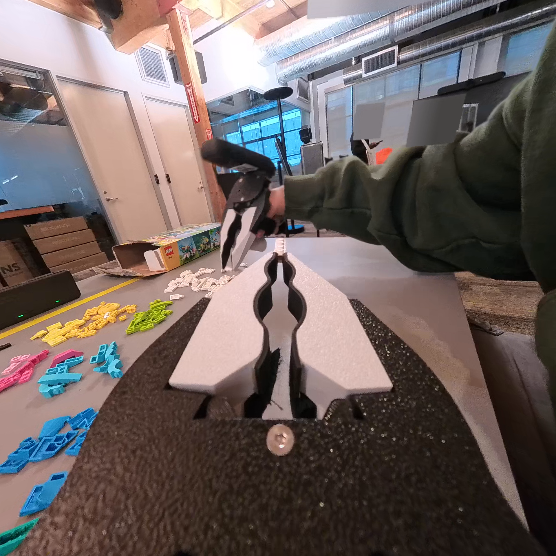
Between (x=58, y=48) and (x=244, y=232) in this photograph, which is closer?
(x=244, y=232)

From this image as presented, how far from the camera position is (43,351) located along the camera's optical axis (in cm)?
28.7

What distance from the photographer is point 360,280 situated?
0.366 metres

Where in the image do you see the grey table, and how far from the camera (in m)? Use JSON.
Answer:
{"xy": [391, 288], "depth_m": 0.329}

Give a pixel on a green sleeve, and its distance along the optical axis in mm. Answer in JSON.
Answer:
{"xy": [421, 204], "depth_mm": 312}

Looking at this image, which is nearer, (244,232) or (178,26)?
(244,232)

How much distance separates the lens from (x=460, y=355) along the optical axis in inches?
8.05

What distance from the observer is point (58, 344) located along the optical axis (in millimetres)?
311

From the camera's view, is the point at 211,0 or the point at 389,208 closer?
the point at 389,208

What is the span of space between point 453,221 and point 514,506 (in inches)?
11.15

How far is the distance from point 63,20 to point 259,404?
199.49 inches

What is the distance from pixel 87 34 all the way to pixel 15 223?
373.2cm

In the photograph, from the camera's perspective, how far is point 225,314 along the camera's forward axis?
0.088m

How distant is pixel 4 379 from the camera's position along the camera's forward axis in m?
0.251

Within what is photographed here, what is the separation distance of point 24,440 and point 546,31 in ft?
25.149

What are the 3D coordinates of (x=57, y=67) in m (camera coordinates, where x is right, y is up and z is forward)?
(-2.751, 2.635, 2.914)

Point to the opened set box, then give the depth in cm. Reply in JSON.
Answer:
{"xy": [174, 251], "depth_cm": 55.3}

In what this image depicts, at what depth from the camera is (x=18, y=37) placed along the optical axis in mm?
2612

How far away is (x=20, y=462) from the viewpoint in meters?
0.166

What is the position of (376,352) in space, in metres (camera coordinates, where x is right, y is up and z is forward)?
(0.031, -0.024, 0.073)
